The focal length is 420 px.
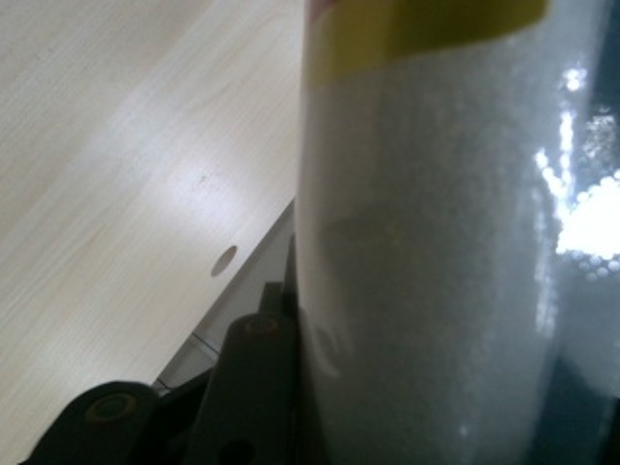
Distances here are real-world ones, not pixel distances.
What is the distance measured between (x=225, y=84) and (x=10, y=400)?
0.268 m

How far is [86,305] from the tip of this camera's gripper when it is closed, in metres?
0.268

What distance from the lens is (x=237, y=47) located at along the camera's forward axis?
306 mm

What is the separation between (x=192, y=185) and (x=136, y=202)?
6.6 cm

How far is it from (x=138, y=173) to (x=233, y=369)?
24.1 centimetres

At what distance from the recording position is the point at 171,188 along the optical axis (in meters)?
0.330

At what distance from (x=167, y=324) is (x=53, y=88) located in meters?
0.344

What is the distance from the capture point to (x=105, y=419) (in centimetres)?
6.3

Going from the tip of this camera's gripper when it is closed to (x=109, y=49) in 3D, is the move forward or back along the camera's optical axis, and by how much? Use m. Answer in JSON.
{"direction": "forward", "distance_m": 0.093}

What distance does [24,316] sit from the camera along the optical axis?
256mm

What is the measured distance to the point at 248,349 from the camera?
7.4cm

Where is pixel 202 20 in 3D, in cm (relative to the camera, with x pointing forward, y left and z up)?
(25.5, 6.5, 12.8)

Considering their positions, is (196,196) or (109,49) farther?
(196,196)

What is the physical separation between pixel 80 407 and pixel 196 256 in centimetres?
39.7

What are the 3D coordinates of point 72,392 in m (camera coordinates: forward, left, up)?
(0.367, 0.205, -0.138)

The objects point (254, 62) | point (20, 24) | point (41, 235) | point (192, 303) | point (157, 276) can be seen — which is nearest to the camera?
point (20, 24)

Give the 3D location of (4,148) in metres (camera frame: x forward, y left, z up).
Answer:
(0.184, 0.132, 0.036)

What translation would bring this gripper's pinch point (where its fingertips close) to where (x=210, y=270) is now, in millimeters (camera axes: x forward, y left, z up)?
(402, 132, -39)

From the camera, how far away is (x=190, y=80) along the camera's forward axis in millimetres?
277

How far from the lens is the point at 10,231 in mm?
211

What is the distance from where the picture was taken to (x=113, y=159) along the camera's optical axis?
0.824 feet

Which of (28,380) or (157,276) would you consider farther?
(157,276)

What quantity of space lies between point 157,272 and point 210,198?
0.083m

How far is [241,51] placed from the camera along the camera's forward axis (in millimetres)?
312

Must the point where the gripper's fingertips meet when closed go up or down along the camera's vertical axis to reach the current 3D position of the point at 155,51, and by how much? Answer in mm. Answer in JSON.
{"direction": "up", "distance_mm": 107}

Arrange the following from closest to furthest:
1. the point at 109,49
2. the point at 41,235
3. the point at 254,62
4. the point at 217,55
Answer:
the point at 109,49, the point at 41,235, the point at 217,55, the point at 254,62
